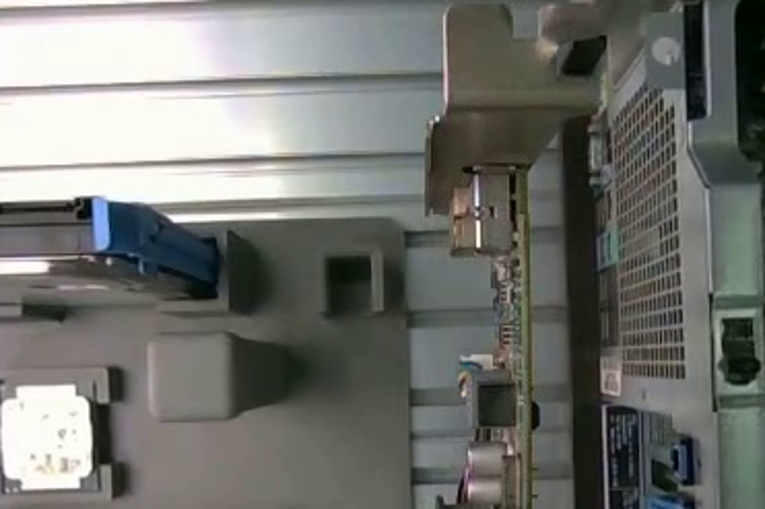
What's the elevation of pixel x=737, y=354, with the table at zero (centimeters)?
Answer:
16.4 centimeters
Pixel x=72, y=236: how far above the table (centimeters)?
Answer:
15.5 centimeters
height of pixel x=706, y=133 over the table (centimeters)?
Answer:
15.0 centimeters
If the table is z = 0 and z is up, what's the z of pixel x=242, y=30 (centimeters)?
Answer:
0.0 centimeters
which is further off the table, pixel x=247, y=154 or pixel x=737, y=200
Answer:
pixel x=737, y=200
